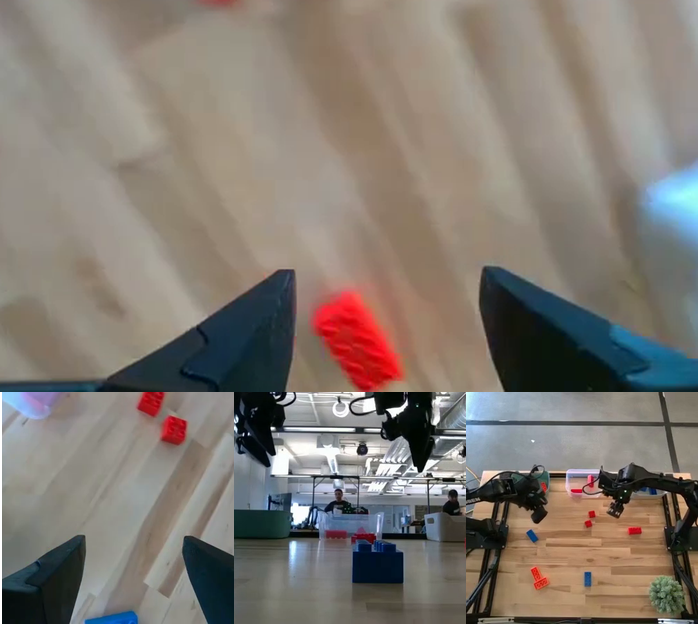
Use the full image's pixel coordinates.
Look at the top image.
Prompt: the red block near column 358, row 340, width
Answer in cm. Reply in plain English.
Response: To grasp the red block near column 358, row 340, the gripper must open about 3.7 cm.

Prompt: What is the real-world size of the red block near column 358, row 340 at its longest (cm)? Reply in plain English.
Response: Measured end to end, the red block near column 358, row 340 is approximately 7.0 cm.

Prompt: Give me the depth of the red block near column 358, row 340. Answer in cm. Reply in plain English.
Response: Relative to the camera, the red block near column 358, row 340 sits at a depth of 29.1 cm.

